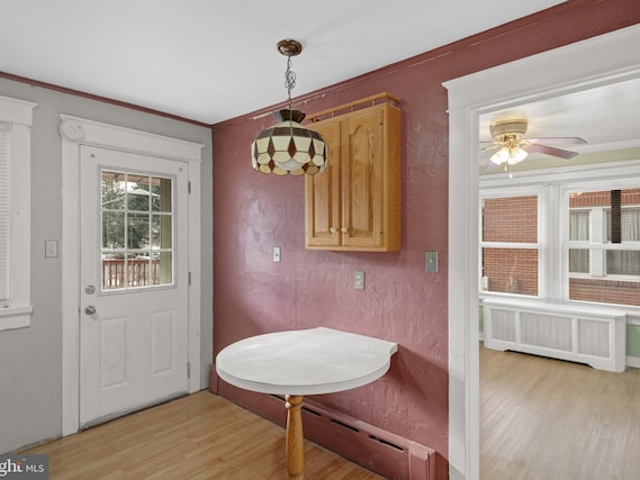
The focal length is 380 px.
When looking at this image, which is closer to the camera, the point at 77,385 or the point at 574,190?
the point at 77,385

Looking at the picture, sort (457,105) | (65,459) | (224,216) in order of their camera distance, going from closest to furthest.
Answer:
(457,105), (65,459), (224,216)

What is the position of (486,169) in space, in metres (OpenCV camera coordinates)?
(1.79, -0.76, 4.08)

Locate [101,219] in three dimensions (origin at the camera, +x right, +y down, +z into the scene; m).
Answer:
(-1.60, -0.15, 2.87)

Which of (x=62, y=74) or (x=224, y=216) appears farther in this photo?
(x=224, y=216)

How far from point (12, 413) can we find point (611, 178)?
226 inches

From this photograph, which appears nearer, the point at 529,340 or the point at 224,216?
the point at 224,216

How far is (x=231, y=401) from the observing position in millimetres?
3228

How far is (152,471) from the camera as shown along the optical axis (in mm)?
2303

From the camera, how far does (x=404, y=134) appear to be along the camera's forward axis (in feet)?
7.27

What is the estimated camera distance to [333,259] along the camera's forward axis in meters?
2.59

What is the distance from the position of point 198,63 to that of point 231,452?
7.90 feet

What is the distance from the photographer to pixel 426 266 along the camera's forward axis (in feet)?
6.98

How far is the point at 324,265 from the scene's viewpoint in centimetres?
265

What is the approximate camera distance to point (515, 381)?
3759 millimetres

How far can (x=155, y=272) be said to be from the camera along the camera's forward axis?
10.5ft

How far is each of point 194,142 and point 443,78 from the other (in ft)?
7.28

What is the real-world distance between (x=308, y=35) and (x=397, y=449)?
2.28m

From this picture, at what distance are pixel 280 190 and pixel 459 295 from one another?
155 cm

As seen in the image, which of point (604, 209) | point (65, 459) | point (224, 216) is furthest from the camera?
point (604, 209)

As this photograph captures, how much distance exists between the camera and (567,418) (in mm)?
2945

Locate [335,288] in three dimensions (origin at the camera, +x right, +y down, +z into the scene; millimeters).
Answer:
(107, 324, 2578)

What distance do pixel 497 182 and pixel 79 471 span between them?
202 inches
